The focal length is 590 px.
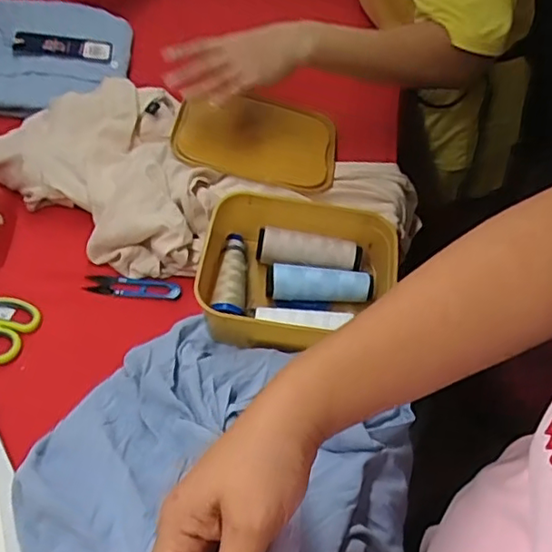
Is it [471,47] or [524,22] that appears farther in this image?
[524,22]

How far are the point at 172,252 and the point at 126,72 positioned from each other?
320 mm

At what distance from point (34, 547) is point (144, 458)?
112 mm

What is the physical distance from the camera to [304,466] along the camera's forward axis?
1.058 ft

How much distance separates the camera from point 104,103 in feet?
2.479

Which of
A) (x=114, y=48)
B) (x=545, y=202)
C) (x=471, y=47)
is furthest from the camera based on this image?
(x=114, y=48)

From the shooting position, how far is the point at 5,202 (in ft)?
2.193

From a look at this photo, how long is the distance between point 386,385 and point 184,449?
0.245 m

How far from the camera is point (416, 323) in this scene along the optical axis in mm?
348

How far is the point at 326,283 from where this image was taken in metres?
0.632

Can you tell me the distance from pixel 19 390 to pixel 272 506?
1.205 feet

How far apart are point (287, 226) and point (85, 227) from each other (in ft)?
0.749

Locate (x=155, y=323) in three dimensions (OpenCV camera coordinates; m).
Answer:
(-0.127, 0.052, 0.633)

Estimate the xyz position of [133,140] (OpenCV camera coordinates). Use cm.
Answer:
(-17.1, -16.2, 75.0)

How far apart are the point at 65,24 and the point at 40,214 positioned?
0.303 m

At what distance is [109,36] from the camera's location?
2.811 ft

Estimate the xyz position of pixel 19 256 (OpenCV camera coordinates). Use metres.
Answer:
(-0.278, -0.019, 0.666)

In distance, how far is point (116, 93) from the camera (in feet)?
2.484

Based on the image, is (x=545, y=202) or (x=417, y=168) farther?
(x=417, y=168)

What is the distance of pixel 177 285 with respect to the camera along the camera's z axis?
65.3 cm

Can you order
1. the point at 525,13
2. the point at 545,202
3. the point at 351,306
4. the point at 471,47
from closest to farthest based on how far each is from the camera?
the point at 545,202
the point at 351,306
the point at 471,47
the point at 525,13

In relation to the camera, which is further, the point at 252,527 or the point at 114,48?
the point at 114,48

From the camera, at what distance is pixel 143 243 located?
663 mm
